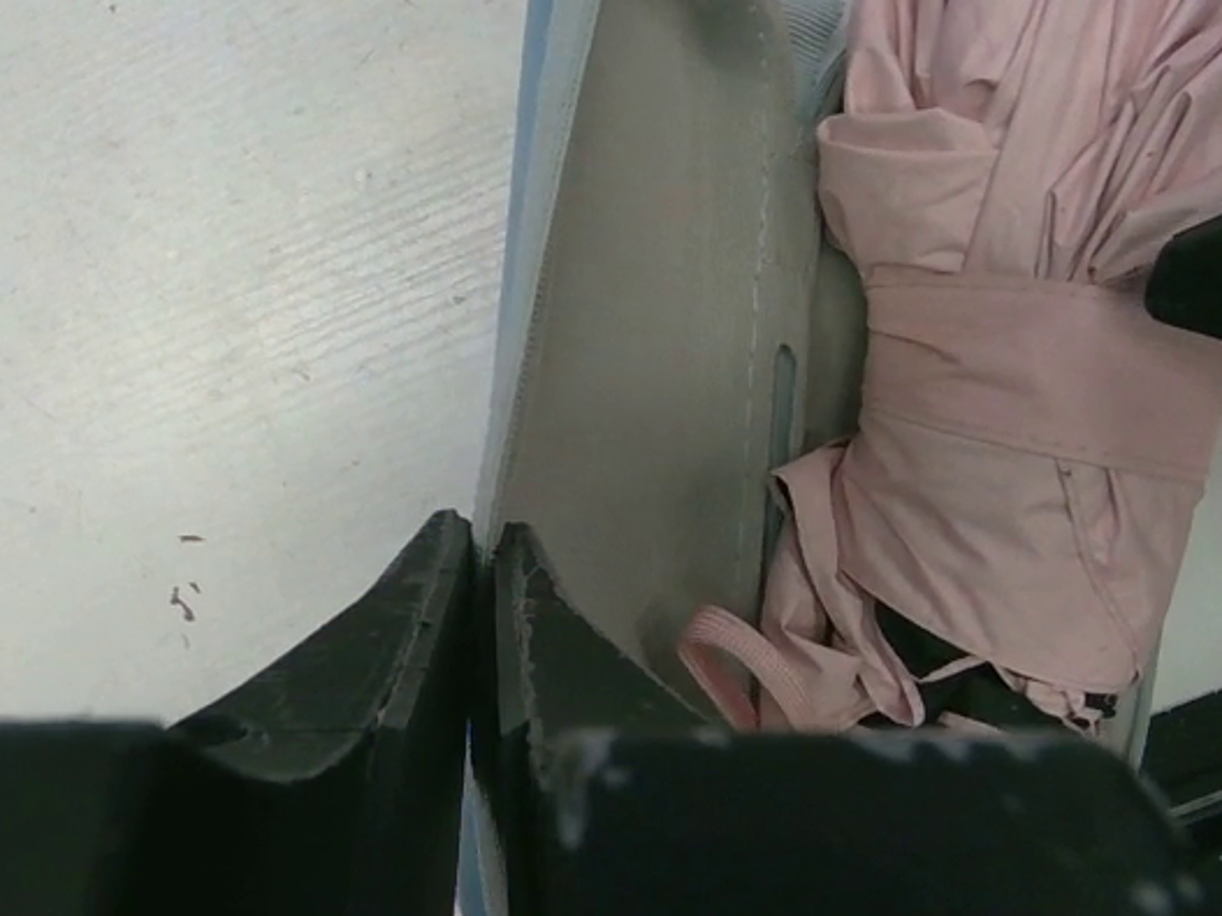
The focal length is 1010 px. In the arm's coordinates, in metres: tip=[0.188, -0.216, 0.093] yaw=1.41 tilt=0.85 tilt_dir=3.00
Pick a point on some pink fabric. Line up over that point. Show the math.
Pink fabric: pixel (1118, 73)
Where the gripper would land: (507, 483)
Offset right in the picture ~ 0.103 m
Offset up in the picture ~ 0.075 m
Picture right, in the arm's axes = (cos(yaw), sin(yaw)) = (cos(1.41), sin(1.41)) = (0.160, 0.987)
Picture up, in the arm's axes = (-sin(yaw), cos(yaw)) = (-0.987, 0.160)
Move = offset right * picture right + offset up * picture up = 0.103 * (0.160, 0.987) + 0.075 * (-0.987, 0.160) = (-0.058, 0.114) m
Target = tip + move = (0.188, -0.216) + (-0.058, 0.114) = (0.130, -0.102) m
Length of the move = sqrt((-0.058)**2 + 0.114**2) = 0.128 m
Lined up to begin with (within 0.02 m)? 0.128 >= 0.02, so no
